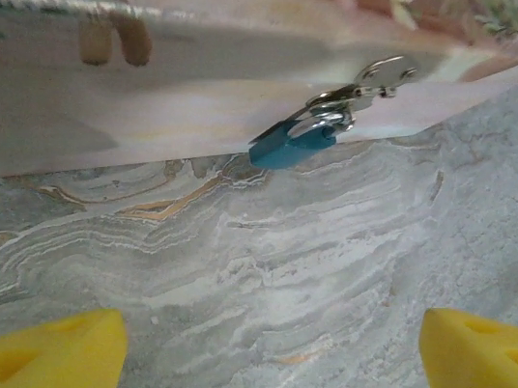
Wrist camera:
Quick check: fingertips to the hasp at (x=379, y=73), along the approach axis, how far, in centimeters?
Estimated 4 cm.

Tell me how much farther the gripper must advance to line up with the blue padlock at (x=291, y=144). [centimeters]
Around 6 cm forward.

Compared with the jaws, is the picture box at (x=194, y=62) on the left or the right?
Left, judging by the image.

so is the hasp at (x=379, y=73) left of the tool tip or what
no

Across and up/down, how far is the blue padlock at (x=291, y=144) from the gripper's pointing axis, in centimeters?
You'd move 1 cm right and 3 cm up.

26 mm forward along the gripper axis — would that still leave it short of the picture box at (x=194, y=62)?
no

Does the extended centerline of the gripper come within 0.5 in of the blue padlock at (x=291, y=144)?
no

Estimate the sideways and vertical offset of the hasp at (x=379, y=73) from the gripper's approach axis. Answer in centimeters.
Shift 3 cm right and 5 cm up.

